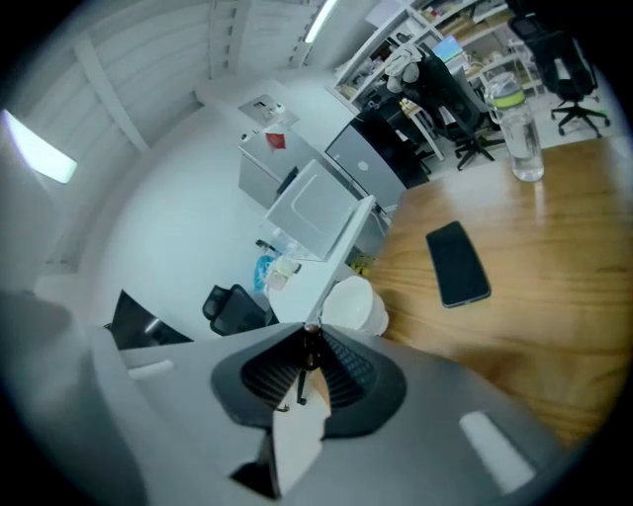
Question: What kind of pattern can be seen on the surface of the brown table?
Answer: The table has a streaky wood grain pattern.

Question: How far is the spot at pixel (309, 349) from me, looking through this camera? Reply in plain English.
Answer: Its depth is about 9.6cm.

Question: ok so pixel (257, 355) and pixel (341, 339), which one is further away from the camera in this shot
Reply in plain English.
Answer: Pixel (341, 339), I'd say.

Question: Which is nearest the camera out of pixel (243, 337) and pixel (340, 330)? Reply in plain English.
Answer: The closer one is pixel (243, 337).

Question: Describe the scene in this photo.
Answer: A wide fisheye view shows a bright room with white walls, a sloped ceiling and lit ceiling lights. A table with a few items on it is at the right, with office chairs, shelves and white furniture further back. Part of a grey and black gripper fills the bottom of the view.

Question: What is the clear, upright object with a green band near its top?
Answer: It is a transparent drink bottle.

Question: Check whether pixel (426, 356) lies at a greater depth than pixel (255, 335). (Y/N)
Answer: N

